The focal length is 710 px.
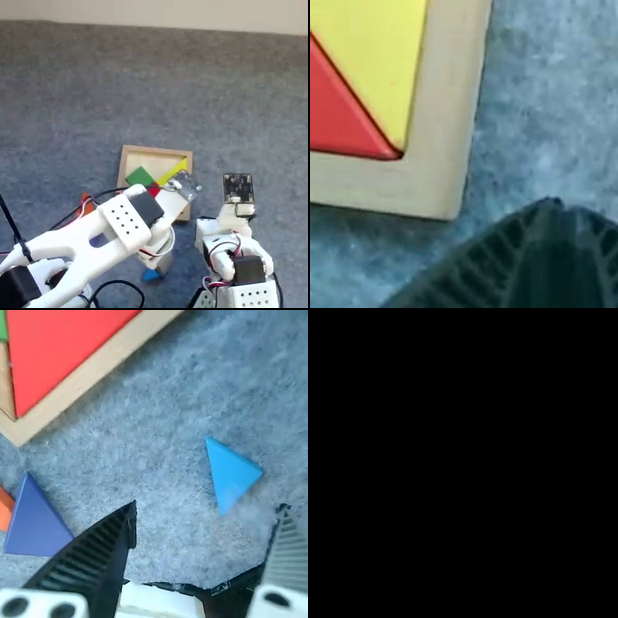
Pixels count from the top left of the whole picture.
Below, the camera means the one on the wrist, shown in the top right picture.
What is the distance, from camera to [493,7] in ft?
0.470

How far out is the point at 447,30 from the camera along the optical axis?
137 mm

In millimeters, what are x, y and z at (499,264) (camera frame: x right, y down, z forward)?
(6, 17, 114)

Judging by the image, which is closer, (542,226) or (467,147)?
(542,226)

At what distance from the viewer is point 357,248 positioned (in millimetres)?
148

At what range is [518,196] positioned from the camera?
0.140 metres

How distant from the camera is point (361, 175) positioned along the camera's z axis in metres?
0.140

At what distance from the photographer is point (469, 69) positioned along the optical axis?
0.450 feet

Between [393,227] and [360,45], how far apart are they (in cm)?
3.6

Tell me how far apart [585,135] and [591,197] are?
0.012 metres

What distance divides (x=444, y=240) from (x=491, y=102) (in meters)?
0.028

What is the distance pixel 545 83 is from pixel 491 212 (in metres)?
0.027

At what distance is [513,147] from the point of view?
14.1 cm

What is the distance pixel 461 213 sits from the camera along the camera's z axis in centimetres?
14.3

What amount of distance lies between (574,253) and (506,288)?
1.7 centimetres

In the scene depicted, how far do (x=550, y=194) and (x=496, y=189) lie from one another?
11 millimetres

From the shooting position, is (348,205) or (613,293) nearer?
(613,293)

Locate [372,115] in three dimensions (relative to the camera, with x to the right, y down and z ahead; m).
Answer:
(-0.017, -0.007, 0.139)

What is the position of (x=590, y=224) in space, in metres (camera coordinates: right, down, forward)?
(0.021, 0.012, 0.119)

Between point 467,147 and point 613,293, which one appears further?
point 467,147

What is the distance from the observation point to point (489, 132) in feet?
0.467
